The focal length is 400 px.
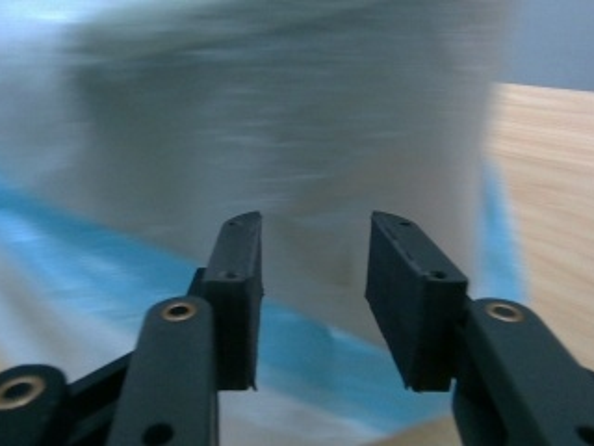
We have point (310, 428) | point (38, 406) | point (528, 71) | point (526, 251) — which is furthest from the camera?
point (528, 71)

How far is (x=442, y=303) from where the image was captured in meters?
0.081

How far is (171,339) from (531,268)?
0.263m

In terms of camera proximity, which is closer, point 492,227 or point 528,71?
point 492,227

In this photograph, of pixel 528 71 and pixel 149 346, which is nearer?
pixel 149 346

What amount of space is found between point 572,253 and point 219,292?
0.272m

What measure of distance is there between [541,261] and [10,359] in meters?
0.360

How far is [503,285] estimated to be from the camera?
249 millimetres

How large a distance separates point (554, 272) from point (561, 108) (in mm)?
247

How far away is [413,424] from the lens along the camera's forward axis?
199 millimetres

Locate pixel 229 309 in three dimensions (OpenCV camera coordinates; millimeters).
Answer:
(-13, 17, 77)

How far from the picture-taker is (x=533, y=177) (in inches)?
13.32

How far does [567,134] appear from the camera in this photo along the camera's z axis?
0.382 m

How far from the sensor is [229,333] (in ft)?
0.257

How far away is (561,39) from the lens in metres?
1.507

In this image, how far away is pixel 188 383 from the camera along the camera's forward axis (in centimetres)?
5.4

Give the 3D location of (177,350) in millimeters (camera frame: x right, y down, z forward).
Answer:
(-18, 19, 60)
